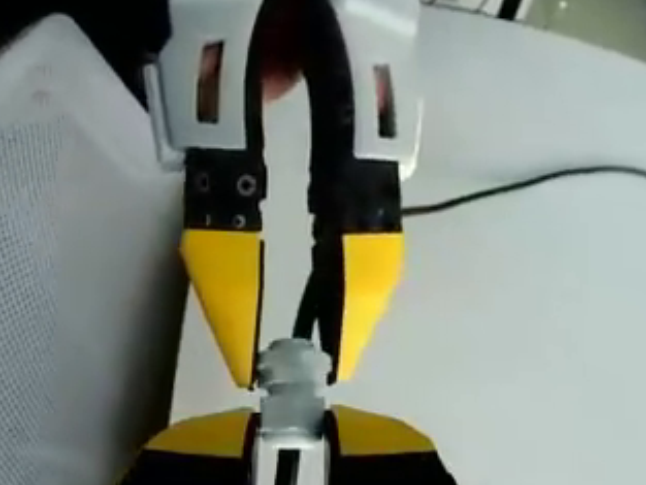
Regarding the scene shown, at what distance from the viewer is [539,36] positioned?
0.51 metres

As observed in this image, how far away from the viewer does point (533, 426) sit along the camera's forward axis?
268 mm

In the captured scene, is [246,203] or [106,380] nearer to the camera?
[246,203]

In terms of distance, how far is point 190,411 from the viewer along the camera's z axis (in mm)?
252

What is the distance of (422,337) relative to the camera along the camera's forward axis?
29.4 cm

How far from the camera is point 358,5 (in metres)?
0.13

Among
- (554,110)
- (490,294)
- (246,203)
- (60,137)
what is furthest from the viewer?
(554,110)

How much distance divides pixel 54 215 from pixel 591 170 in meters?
0.48

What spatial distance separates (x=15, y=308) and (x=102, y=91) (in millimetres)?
156

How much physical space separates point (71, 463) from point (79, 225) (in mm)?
160

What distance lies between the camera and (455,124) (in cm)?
39.7

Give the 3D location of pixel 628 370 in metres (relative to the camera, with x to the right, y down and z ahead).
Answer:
(0.260, 0.114, 0.292)

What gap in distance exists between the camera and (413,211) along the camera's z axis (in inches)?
13.51

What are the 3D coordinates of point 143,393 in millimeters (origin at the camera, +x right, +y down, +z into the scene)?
(-119, 105, 267)

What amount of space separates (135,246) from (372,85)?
0.24 meters

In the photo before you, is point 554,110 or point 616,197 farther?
point 554,110

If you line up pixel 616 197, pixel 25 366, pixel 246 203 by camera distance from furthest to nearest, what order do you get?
pixel 616 197, pixel 25 366, pixel 246 203

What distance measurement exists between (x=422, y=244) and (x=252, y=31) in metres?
0.24

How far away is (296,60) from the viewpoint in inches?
5.94

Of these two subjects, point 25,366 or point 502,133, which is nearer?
point 25,366

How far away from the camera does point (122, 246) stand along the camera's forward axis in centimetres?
29.2

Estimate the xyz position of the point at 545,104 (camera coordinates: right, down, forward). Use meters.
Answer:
(0.257, -0.149, 0.433)

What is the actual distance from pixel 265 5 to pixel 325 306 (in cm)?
9.6
